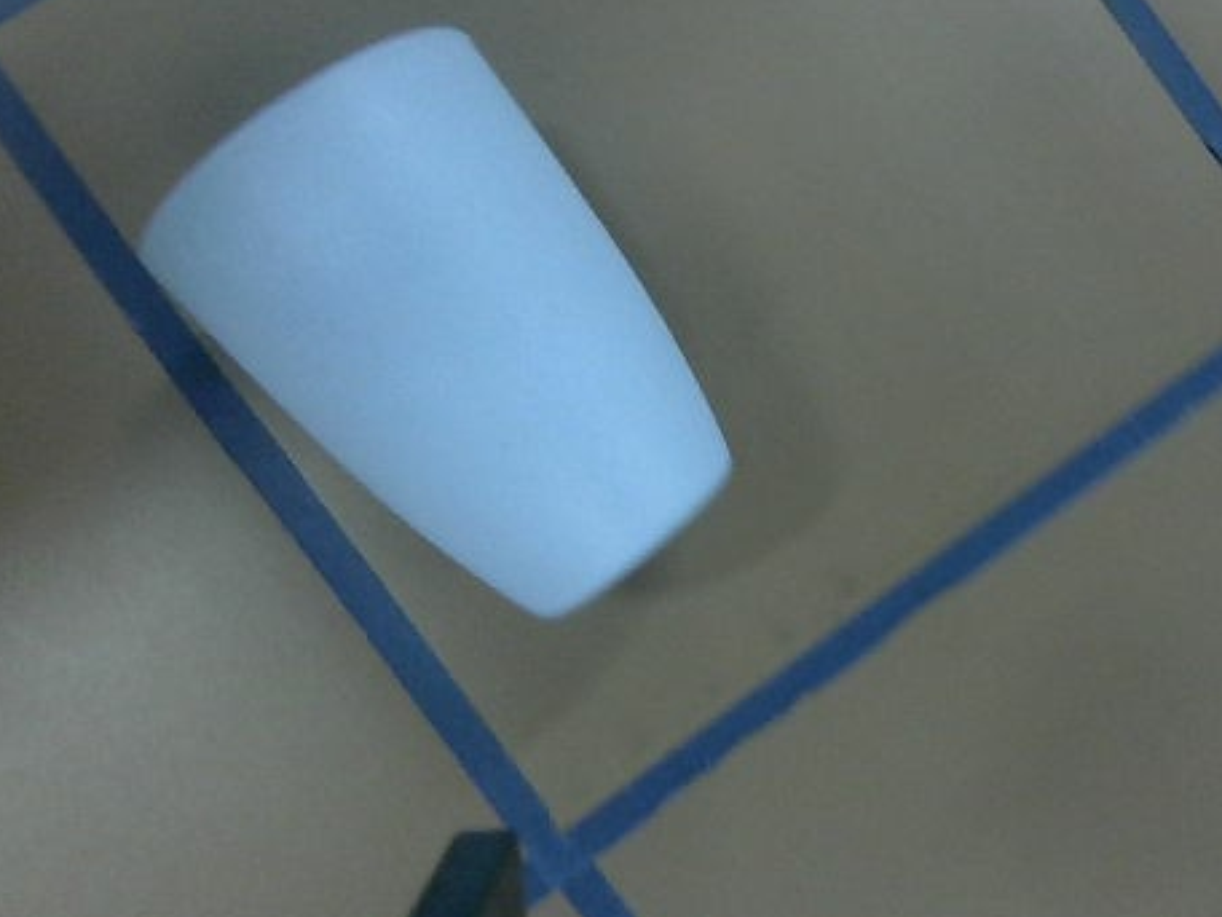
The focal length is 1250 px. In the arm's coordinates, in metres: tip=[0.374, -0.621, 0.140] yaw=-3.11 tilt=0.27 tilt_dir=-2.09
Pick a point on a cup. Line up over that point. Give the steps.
Cup: pixel (387, 250)
Spot straight below the gripper: (777, 718)
Offset right in the picture ≈ -0.077 m
Offset up in the picture ≈ 0.094 m
Picture right, in the arm's axes = (cos(yaw), sin(yaw)) = (cos(-3.11), sin(-3.11)) = (-1.000, -0.032)
Picture up, in the arm's axes = (-sin(yaw), cos(yaw)) = (0.032, -1.000)
Move = offset right × picture right + offset up × picture up = -0.077 × (-1.000, -0.032) + 0.094 × (0.032, -1.000) = (0.080, -0.092) m
Target = tip + move = (0.374, -0.621) + (0.080, -0.092) = (0.454, -0.713) m
Distance to move = √(0.080² + (-0.092)²) = 0.122 m
Lined up to begin with (within 0.02 m)? 0.122 ≥ 0.02, so no
